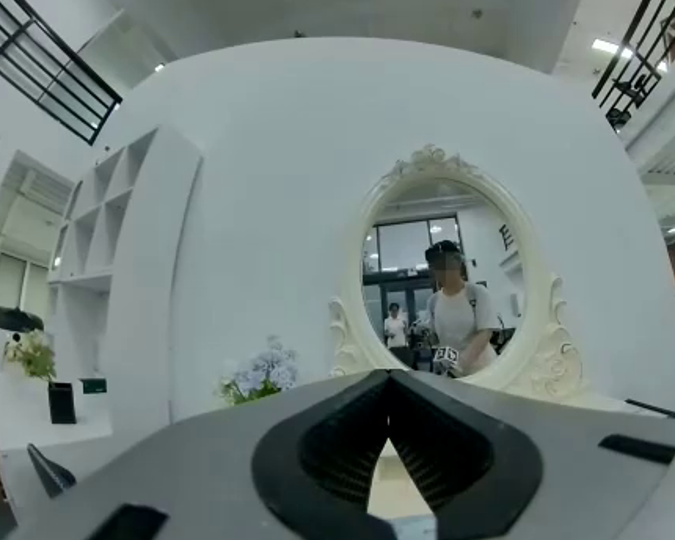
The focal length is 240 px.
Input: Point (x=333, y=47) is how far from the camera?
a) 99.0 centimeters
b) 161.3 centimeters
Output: a
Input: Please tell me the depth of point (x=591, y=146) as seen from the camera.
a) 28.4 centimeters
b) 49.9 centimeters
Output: b
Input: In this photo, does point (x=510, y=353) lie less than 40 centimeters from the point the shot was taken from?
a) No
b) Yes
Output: a
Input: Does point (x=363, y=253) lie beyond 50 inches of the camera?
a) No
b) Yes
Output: a
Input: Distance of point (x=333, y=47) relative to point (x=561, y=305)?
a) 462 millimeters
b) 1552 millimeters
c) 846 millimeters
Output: b
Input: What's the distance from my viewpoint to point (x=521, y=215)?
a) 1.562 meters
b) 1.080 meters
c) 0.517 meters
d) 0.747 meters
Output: c
